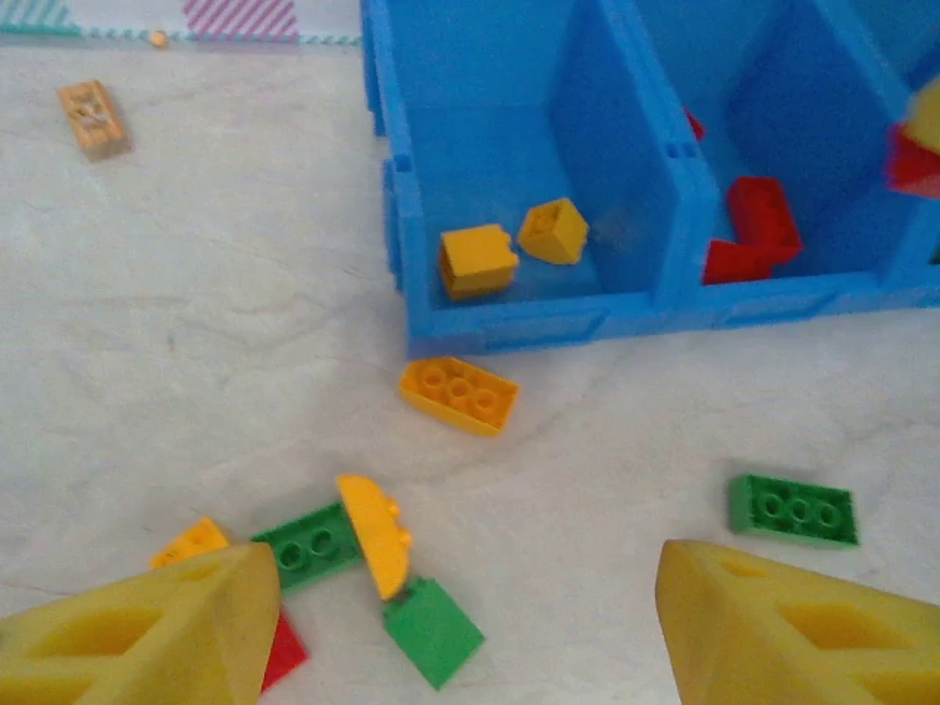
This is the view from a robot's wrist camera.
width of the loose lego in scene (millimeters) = 35
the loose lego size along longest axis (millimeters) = 64
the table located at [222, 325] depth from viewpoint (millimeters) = 354
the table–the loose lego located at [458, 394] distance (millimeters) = 152
